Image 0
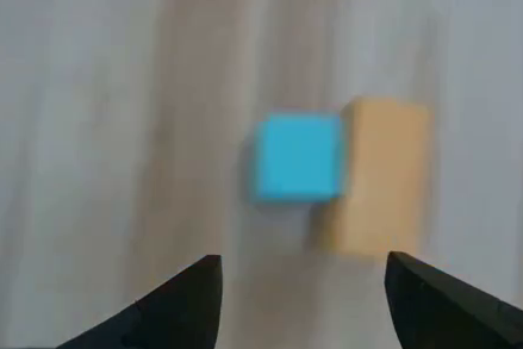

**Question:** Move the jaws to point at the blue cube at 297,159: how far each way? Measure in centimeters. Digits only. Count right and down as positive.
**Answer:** -0.1, -2.3

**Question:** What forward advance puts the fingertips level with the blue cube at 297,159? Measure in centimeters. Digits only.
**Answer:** 4.0

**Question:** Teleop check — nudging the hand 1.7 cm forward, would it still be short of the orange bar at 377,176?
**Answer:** Yes.

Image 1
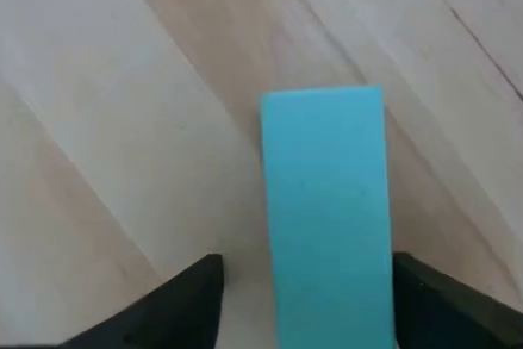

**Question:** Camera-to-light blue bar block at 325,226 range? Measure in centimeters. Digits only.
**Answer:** 8.3

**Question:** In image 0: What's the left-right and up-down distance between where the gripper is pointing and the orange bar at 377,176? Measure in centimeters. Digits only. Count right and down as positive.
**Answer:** 2.9, -1.6

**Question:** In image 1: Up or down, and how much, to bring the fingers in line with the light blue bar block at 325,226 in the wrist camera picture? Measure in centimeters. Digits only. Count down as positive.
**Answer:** -2.2

